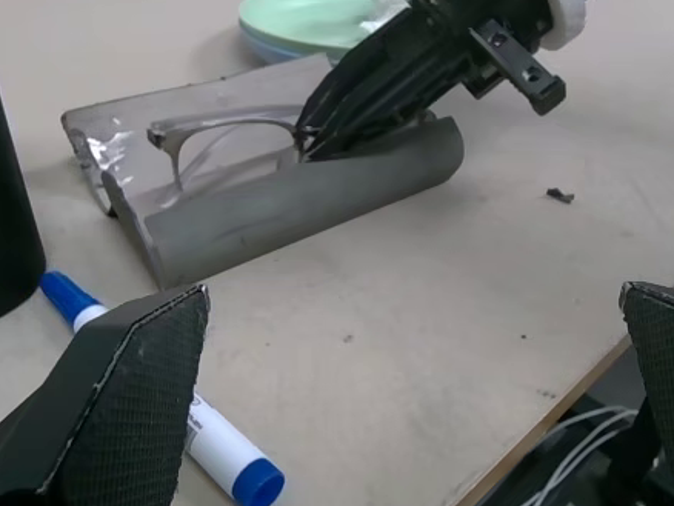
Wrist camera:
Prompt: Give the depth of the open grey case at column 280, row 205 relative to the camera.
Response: 24.6 centimetres.

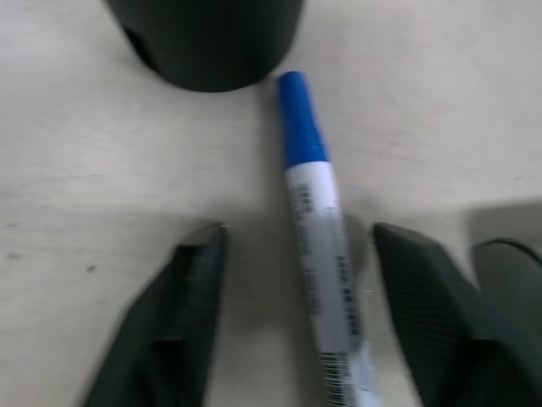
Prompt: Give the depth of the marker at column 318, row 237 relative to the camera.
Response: 9.4 centimetres.

